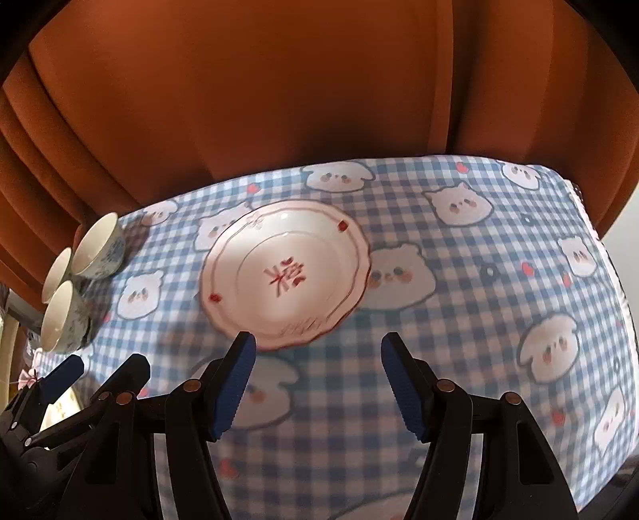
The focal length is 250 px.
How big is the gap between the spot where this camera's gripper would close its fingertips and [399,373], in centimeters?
5.1

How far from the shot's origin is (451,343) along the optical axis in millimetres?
203

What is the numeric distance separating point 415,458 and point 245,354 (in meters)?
0.176

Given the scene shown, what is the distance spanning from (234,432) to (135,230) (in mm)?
409

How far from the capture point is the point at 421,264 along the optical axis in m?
0.254

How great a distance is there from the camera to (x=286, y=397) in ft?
0.658

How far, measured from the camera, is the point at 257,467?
0.166 meters

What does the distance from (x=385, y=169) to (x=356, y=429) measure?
33.7cm

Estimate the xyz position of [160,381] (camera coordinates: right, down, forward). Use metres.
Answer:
(-0.179, 0.121, 0.219)

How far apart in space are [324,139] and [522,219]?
330 millimetres

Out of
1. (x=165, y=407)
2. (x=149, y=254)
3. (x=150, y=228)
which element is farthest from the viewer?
(x=150, y=228)

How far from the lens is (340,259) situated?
0.254 meters

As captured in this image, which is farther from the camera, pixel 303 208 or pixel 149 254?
pixel 149 254

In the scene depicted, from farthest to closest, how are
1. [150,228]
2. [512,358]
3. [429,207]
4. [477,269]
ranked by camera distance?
[150,228], [429,207], [477,269], [512,358]

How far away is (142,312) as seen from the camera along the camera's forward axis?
273mm

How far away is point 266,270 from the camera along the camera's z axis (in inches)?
10.59

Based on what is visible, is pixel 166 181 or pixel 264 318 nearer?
pixel 264 318

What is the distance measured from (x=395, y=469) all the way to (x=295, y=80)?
0.441 m

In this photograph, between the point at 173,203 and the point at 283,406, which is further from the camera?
the point at 173,203

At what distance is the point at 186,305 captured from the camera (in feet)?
0.883

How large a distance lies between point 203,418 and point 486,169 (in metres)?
0.459

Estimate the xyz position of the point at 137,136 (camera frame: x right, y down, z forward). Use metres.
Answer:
(-0.291, -0.224, 0.272)

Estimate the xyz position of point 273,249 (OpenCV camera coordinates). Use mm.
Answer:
(-52, -29, 283)

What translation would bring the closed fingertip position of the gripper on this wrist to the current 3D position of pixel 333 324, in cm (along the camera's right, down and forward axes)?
(1.2, 0.4, 6.8)

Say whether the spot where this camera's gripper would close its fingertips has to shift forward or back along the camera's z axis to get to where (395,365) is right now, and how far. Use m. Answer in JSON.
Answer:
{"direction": "back", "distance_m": 0.036}

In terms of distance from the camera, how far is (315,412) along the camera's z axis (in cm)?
19.0

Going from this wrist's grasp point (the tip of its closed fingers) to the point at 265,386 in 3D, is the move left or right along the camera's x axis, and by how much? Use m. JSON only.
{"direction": "left", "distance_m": 0.049}
